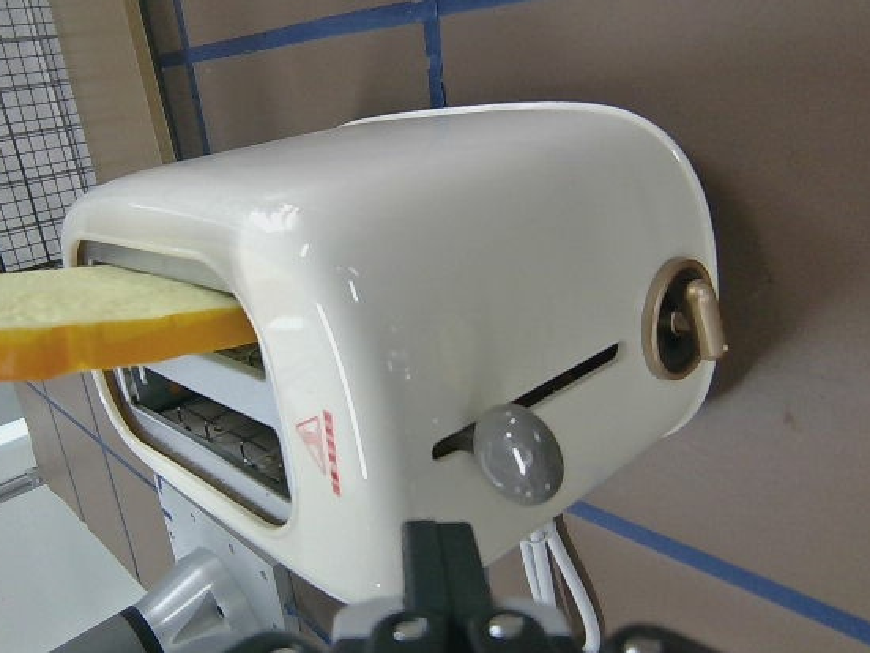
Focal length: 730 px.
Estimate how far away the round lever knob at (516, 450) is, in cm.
16.7
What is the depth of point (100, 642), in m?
0.680
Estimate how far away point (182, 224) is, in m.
0.215
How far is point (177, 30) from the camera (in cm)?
50.9
